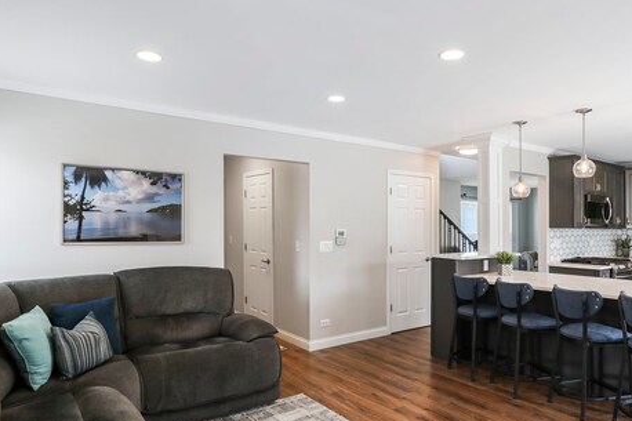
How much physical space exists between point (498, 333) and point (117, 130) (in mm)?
3808

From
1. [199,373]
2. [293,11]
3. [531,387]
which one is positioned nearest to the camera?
[293,11]

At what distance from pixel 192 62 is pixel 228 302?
2.06m

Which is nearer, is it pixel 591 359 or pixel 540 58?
pixel 540 58

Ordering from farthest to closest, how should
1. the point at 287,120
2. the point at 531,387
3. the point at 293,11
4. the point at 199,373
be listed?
1. the point at 287,120
2. the point at 531,387
3. the point at 199,373
4. the point at 293,11

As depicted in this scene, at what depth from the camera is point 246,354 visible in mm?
3388

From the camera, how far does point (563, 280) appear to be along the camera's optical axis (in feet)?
13.2

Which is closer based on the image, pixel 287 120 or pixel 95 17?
pixel 95 17

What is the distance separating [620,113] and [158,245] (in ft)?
14.6

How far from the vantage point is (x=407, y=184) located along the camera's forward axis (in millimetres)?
5882

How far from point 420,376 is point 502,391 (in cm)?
76

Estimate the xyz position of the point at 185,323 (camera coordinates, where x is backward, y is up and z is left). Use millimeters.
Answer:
(-3713, -937, 1067)

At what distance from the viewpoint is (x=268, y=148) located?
472 cm

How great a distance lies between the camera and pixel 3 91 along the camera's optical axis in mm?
3527

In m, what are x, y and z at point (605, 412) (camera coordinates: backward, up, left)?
(-3.21, -1.56, -2.23)

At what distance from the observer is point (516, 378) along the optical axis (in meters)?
3.50

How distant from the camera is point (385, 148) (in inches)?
222

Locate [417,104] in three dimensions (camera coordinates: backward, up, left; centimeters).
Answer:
(-383, 94, -90)

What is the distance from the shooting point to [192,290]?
12.7ft

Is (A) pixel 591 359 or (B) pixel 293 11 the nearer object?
(B) pixel 293 11

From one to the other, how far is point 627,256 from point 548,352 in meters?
4.29

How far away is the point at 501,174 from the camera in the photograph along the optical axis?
5.17m

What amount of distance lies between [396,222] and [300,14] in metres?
3.86
